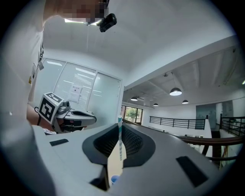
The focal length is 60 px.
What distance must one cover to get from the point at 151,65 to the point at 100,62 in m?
1.69

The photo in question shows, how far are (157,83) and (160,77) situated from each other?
77.2 cm

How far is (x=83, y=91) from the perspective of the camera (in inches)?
59.40

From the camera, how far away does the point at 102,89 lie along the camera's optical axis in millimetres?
1830

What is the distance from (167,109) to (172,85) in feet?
10.29

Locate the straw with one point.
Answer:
[120,137]

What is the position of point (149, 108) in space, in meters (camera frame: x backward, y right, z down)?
(-7.204, 3.730, 1.623)

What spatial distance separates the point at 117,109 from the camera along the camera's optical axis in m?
1.92

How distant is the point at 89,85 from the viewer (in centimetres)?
161.9

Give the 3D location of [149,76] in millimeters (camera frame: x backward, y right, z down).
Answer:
(-1312, 692, -498)

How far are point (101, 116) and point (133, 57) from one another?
8.748ft

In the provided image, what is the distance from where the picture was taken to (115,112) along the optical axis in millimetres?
1928

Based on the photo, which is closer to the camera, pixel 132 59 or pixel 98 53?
pixel 98 53

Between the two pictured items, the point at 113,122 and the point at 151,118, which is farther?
the point at 151,118

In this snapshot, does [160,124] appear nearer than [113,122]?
No

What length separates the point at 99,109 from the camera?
5.604ft

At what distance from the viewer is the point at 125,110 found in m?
6.34

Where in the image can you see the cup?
(113, 179)

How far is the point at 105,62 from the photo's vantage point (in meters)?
1.93
